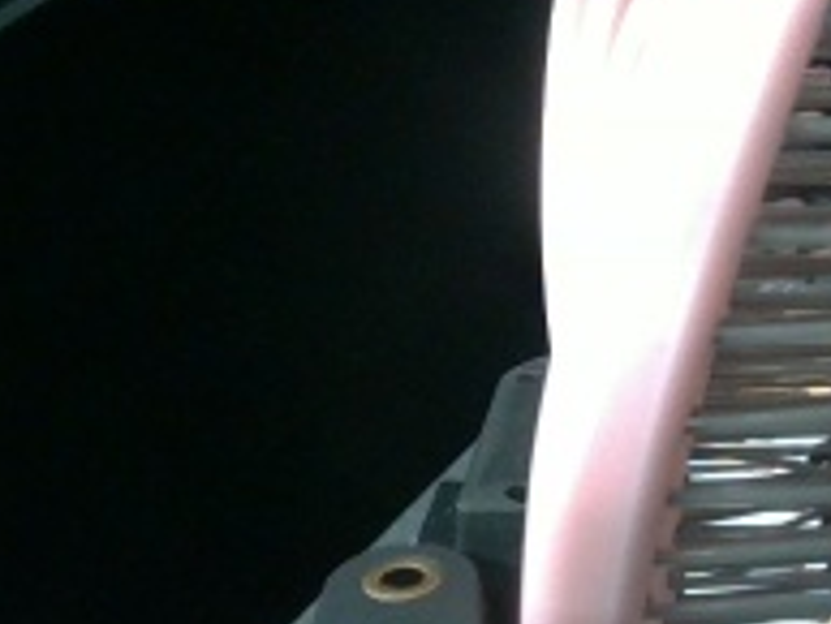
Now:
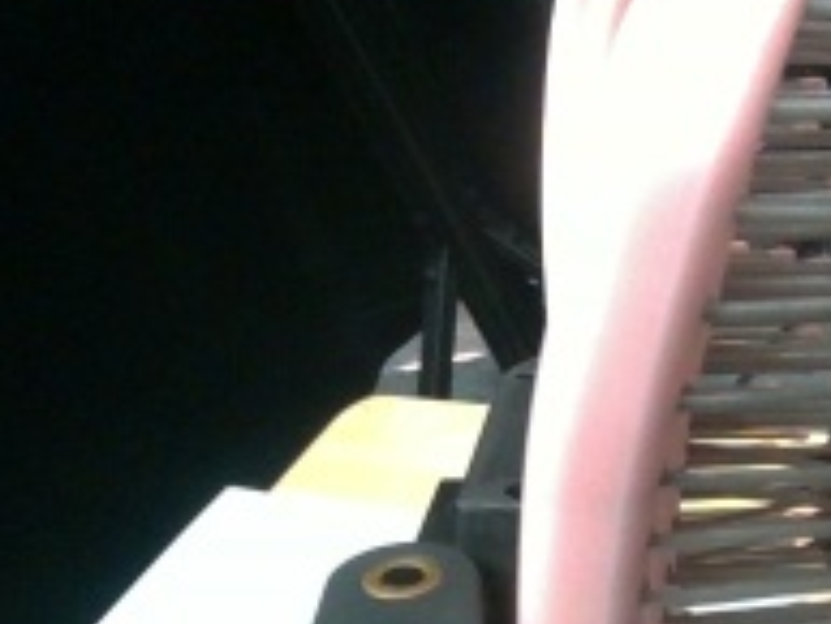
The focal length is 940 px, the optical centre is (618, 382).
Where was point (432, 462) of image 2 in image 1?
hidden
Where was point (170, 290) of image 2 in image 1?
[489, 181]
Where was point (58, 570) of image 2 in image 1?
[397, 416]
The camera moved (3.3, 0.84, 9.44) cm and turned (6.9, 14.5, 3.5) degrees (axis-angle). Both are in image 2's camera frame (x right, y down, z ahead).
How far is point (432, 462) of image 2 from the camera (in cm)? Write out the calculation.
In image 1: hidden, so can't triangulate
Depth by eye ≈ 49.1 cm
